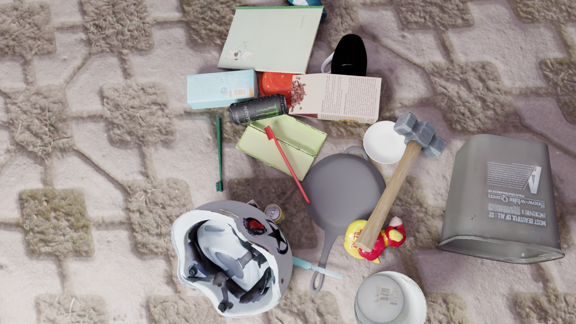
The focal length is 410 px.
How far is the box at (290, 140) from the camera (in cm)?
100.3
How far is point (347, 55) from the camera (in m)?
0.968
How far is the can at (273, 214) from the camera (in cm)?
94.0
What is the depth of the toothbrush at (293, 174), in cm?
97.0
